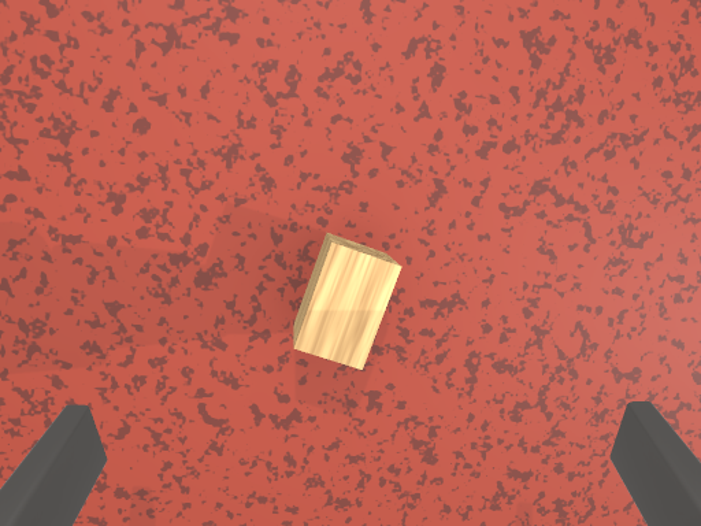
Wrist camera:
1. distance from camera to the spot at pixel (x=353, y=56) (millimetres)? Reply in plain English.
From the lens, the spot at pixel (x=353, y=56) is about 129 millimetres away.
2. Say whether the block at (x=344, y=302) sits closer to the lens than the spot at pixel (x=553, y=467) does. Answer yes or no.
Yes.
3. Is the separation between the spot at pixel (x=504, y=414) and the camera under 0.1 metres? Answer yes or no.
No.
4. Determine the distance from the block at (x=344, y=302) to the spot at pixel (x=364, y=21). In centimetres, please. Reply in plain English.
The segment joining the block at (x=344, y=302) and the spot at pixel (x=364, y=21) has a length of 7.2 centimetres.
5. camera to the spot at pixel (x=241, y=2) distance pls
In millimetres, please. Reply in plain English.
The distance from the camera to the spot at pixel (x=241, y=2) is 125 millimetres.
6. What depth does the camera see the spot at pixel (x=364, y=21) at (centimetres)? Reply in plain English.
The camera sees the spot at pixel (x=364, y=21) at a depth of 12.8 centimetres.
